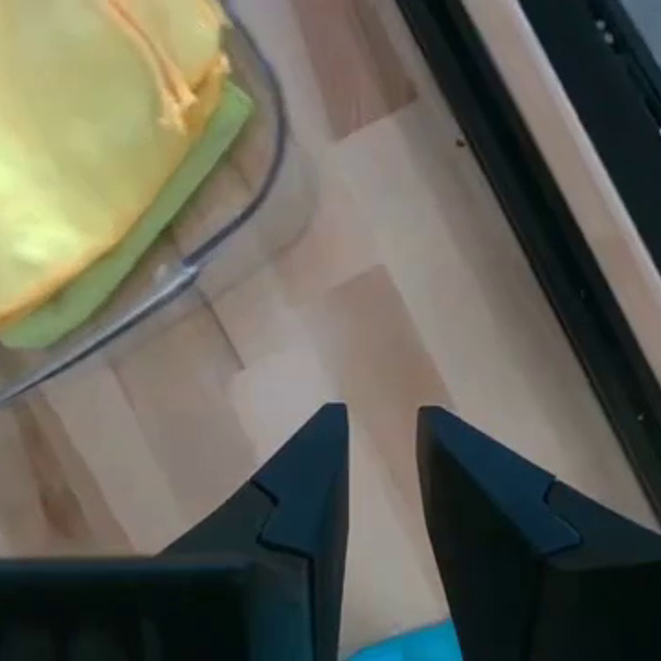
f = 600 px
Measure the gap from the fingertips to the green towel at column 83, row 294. Approx. 18.1 centimeters
